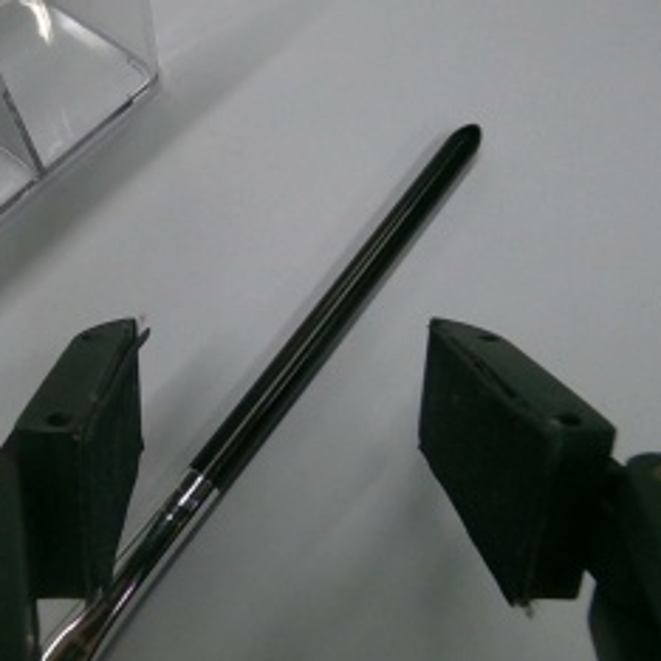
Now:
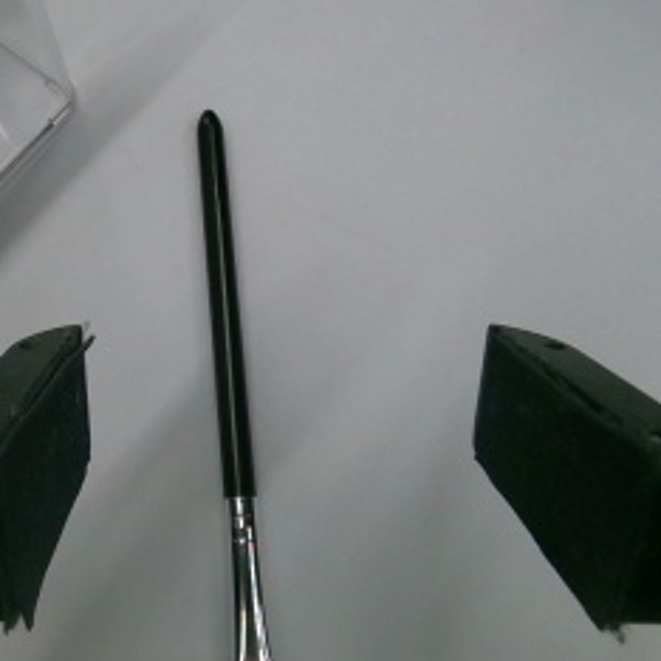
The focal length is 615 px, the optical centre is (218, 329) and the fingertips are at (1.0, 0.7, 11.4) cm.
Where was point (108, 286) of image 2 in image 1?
[184, 277]
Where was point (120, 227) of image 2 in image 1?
[201, 213]
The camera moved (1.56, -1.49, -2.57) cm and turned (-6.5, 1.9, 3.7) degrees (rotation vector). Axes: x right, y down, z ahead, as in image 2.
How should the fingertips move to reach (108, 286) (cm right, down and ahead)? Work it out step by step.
Same point in image 1: (184, 277)
Lens distortion: small
Without the rotation = (184, 277) rotated by (6.5, -1.9, -3.7) degrees = (157, 209)
Shift in y = 209 - 286 = -77 px
Pixels from centre = 209 - 329 = -120 px
Depth = (focal length * move down - pixels from centre * move ahead) / shift = (615 * (-1.49) - (-120) * (-2.57)) / (-77) = (-916.35 - 308.4) / (-77) = -1224.75 / (-77) = 15.9 cm
Right of the camera = (x - centre x) * depth / focal length = (108 - 218) * 15.9 / 615 = -2.8 cm
Down from the camera = (y - centre y) * depth / focal length = (286 - 329) * 15.9 / 615 = -1.1 cm
From the fingertips = (right, down, depth) - fingertips = (-2.8, -1.1, 15.9) - (1.0, 0.7, 11.4) = (-3.8, -1.8, 4.5) cm
If I closed now, would that point be between the fingertips? no
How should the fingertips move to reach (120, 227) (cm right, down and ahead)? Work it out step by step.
Same point in image 1: (201, 213)
Lens distortion: small
Without the rotation = (201, 213) rotated by (6.5, -1.9, -3.7) degrees = (170, 141)
Shift in y = 141 - 227 = -86 px
Pixels from centre = 141 - 329 = -188 px
Depth = (focal length * move down - pixels from centre * move ahead) / shift = (615 * (-1.49) - (-188) * (-2.57)) / (-86) = (-916.35 - 483.16) / (-86) = -1399.51 / (-86) = 16.3 cm
Right of the camera = (x - centre x) * depth / focal length = (120 - 218) * 16.3 / 615 = -2.6 cm
Down from the camera = (y - centre y) * depth / focal length = (227 - 329) * 16.3 / 615 = -2.7 cm
From the fingertips = (right, down, depth) - fingertips = (-2.6, -2.7, 16.3) - (1.0, 0.7, 11.4) = (-3.6, -3.4, 4.9) cm
If I closed now, would that point be between the fingertips? no
